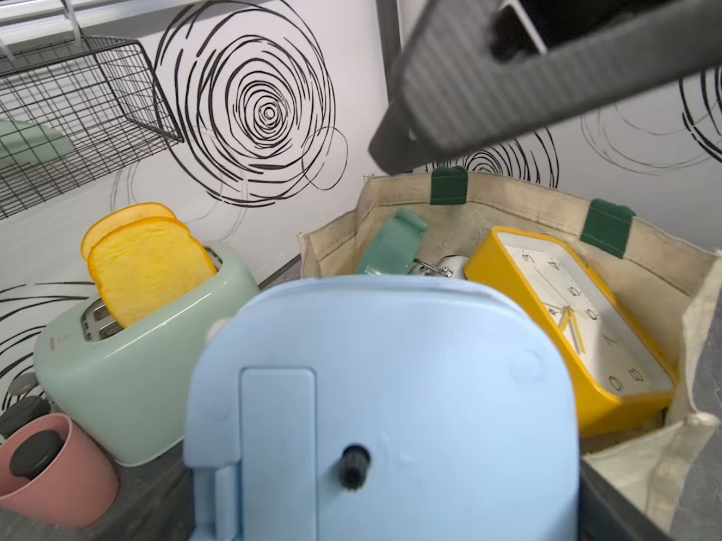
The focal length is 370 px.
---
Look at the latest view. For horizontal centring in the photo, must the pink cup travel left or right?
right
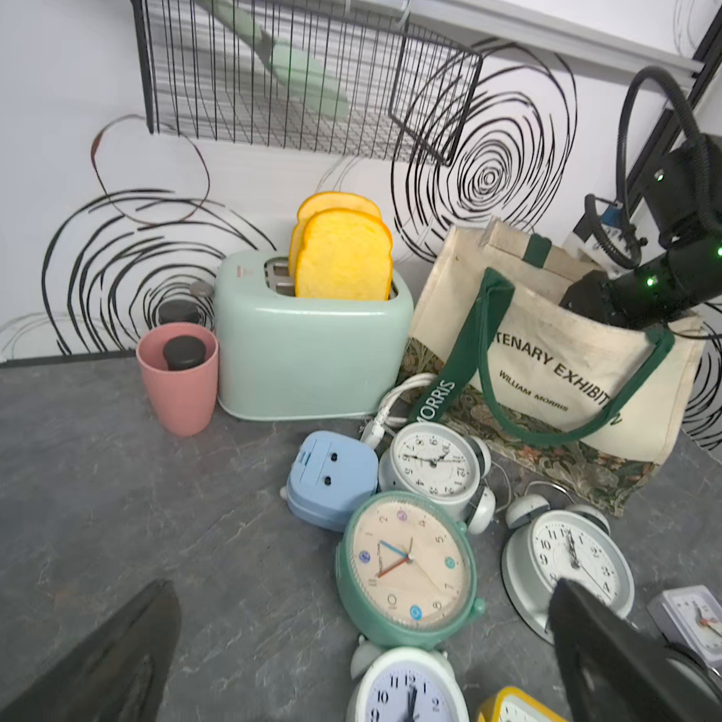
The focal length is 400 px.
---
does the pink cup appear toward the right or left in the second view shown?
left
